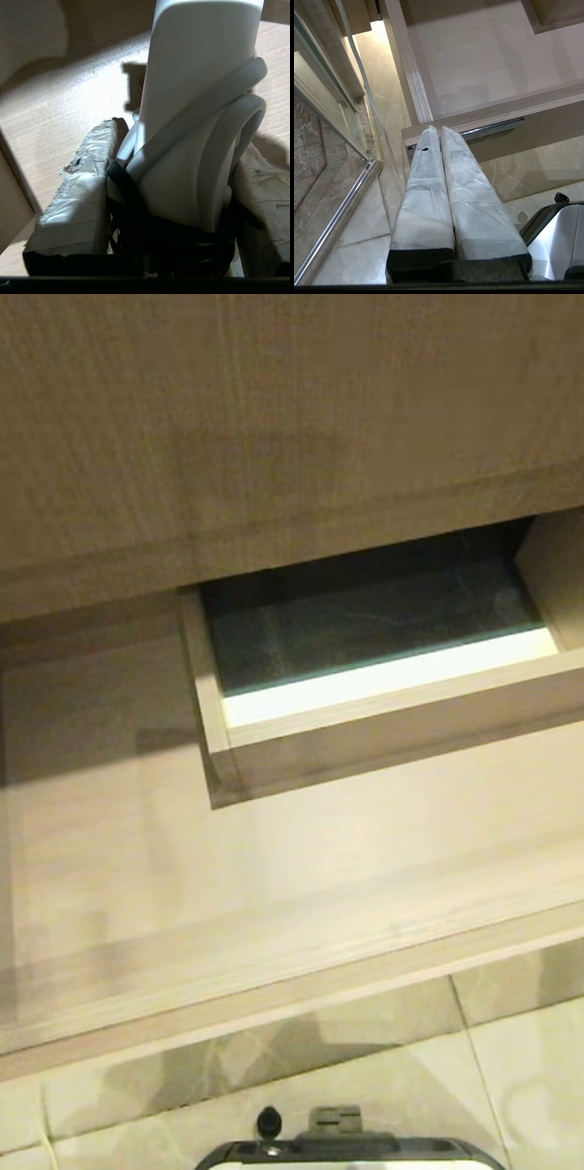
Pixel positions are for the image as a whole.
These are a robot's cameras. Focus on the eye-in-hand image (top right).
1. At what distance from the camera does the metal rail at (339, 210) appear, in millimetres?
544
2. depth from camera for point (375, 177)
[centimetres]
59.1
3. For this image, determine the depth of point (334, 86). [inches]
18.3
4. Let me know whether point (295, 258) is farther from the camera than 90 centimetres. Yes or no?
no
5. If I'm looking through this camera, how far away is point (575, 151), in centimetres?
65.4
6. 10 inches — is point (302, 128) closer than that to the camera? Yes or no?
no
